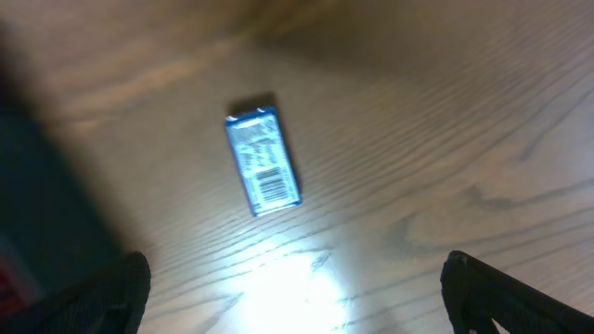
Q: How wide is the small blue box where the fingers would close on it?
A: Around 3.7 cm
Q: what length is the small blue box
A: Around 7.5 cm
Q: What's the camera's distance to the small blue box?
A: Around 21.7 cm
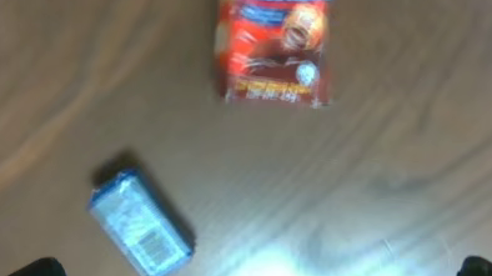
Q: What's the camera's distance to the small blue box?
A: Around 28.3 cm
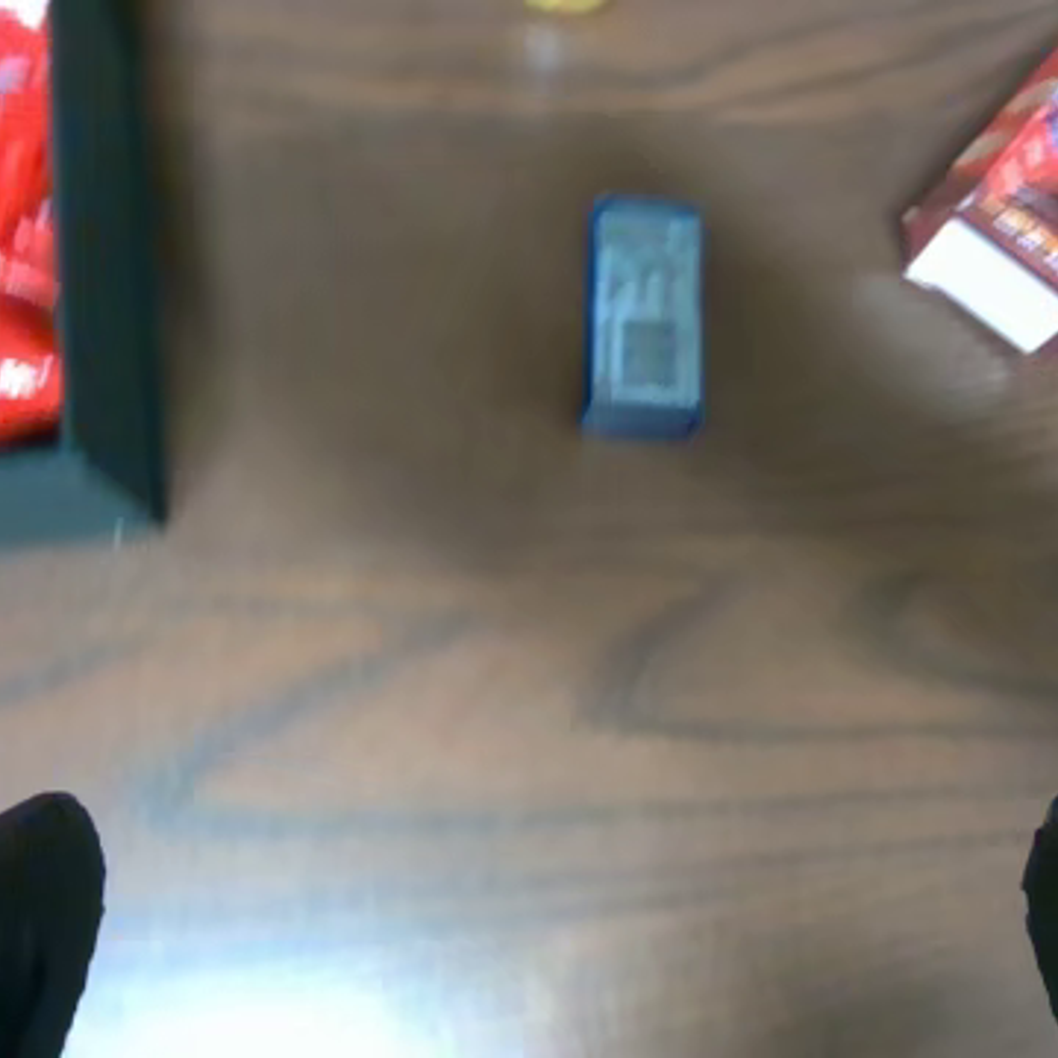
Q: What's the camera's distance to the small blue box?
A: Around 32.3 cm
